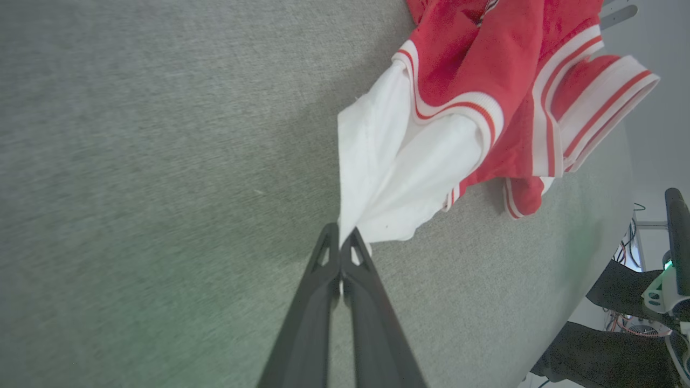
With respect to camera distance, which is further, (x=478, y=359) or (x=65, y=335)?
(x=478, y=359)

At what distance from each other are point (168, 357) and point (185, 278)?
36mm

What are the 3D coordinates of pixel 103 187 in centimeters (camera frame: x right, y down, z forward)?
(-10.6, 0.0, 11.4)

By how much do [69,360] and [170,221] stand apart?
0.069m

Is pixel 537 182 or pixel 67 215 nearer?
pixel 67 215

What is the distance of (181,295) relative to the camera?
4.80 inches

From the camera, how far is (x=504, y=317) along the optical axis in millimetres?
236

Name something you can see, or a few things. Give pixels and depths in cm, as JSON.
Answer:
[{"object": "garment", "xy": [475, 59], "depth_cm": 14.9}]

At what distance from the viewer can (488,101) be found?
0.134 metres

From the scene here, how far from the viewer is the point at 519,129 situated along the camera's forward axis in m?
0.178

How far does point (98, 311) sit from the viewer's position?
10.8 centimetres

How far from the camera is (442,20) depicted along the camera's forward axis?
6.74 inches

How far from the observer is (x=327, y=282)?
0.231 ft

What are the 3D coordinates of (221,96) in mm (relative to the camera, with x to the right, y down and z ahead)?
(-65, -48, 139)

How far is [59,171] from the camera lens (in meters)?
0.108

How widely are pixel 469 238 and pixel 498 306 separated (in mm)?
76

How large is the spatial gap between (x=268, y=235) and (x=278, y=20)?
0.129m

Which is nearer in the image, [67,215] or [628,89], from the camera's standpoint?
[67,215]
